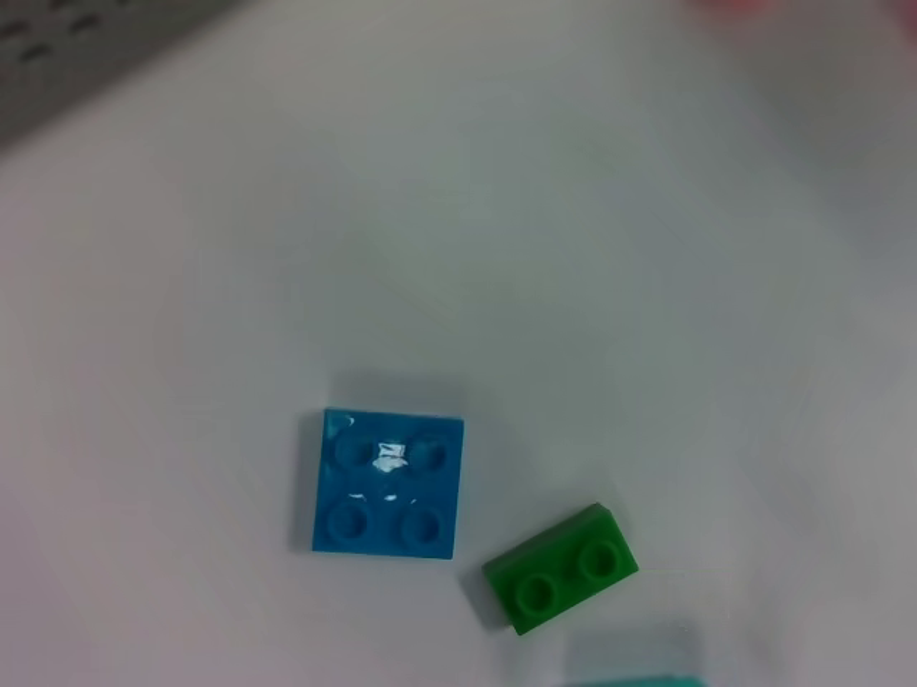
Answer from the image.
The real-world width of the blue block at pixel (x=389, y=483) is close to 3 centimetres.
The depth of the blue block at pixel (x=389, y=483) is 19 centimetres.
